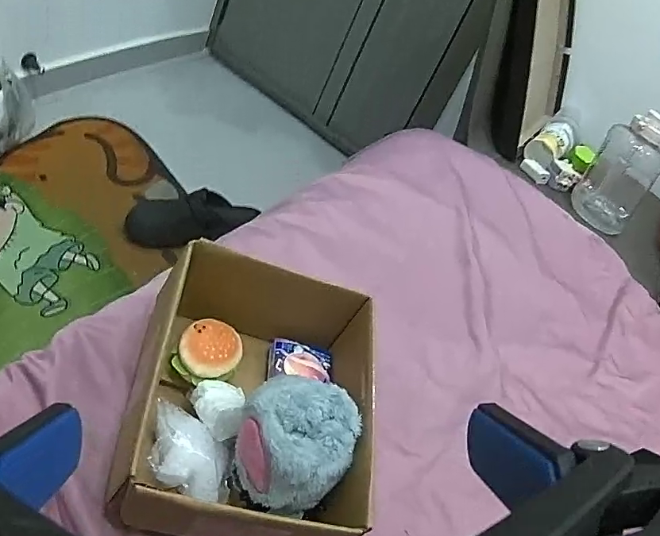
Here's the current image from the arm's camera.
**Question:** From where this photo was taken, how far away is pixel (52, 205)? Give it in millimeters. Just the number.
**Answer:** 1086

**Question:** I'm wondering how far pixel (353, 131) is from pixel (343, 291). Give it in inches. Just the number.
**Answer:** 46.6

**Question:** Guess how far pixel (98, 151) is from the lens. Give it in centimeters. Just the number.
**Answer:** 124.2

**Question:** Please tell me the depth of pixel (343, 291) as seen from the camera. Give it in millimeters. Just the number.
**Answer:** 456

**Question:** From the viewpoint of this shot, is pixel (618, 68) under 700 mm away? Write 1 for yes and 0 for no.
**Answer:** 0

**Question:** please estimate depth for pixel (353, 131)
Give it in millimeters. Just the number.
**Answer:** 1574

